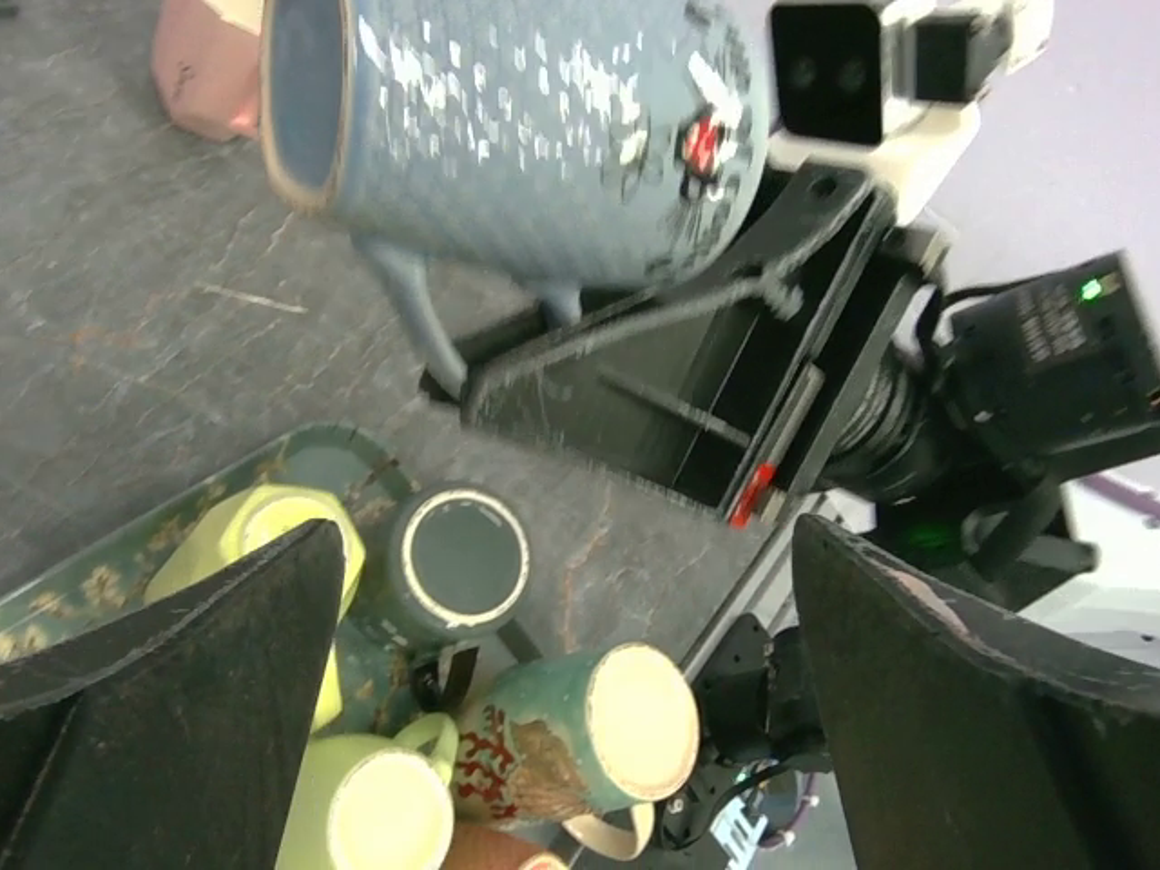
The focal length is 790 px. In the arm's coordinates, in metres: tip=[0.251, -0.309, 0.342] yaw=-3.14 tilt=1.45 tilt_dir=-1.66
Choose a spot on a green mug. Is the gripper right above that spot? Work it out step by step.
Green mug: pixel (372, 814)
Spot straight below the gripper: (173, 760)
Error right in the picture ≈ 0.062 m
Error up in the picture ≈ -0.029 m
Picture right, in the arm's axes = (cos(yaw), sin(yaw)) = (cos(-3.14), sin(-3.14)) = (-1.000, -0.002)
Picture up, in the arm's axes = (-sin(yaw), cos(yaw)) = (0.002, -1.000)
Move = error right · picture right + error up · picture up = 0.062 · (-1.000, -0.002) + (-0.029) · (0.002, -1.000) = (-0.062, 0.029) m
Goal = tip + move = (0.251, -0.309) + (-0.062, 0.029) = (0.189, -0.280) m
Length of the move = √((-0.062)² + 0.029²) = 0.068 m
Lined up (within 0.02 m)? 0.068 ≥ 0.02, so no
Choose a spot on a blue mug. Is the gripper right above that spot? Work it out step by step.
Blue mug: pixel (521, 136)
Spot straight below the gripper: (173, 760)
Error right in the picture ≈ -0.034 m (as if seen from straight overhead; perspective puts the point's pixel right of the landing spot)
Error up in the picture ≈ 0.053 m
Picture right, in the arm's axes = (cos(yaw), sin(yaw)) = (cos(-3.14), sin(-3.14)) = (-1.000, -0.002)
Picture up, in the arm's axes = (-sin(yaw), cos(yaw)) = (0.002, -1.000)
Move = error right · picture right + error up · picture up = -0.034 · (-1.000, -0.002) + 0.053 · (0.002, -1.000) = (0.034, -0.053) m
Goal = tip + move = (0.251, -0.309) + (0.034, -0.053) = (0.285, -0.362) m
Length of the move = √(0.034² + (-0.053)²) = 0.063 m
Lined up (within 0.02 m)? 0.063 ≥ 0.02, so no
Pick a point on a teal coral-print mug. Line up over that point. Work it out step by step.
Teal coral-print mug: pixel (580, 729)
Spot straight below the gripper: (173, 760)
Error right in the picture ≈ 0.147 m
Error up in the picture ≈ 0.009 m
Picture right, in the arm's axes = (cos(yaw), sin(yaw)) = (cos(-3.14), sin(-3.14)) = (-1.000, -0.002)
Picture up, in the arm's axes = (-sin(yaw), cos(yaw)) = (0.002, -1.000)
Move = error right · picture right + error up · picture up = 0.147 · (-1.000, -0.002) + 0.009 · (0.002, -1.000) = (-0.147, -0.009) m
Goal = tip + move = (0.251, -0.309) + (-0.147, -0.009) = (0.104, -0.318) m
Length of the move = √((-0.147)² + (-0.009)²) = 0.147 m
Already lined up (within 0.02 m)? 0.147 ≥ 0.02, so no
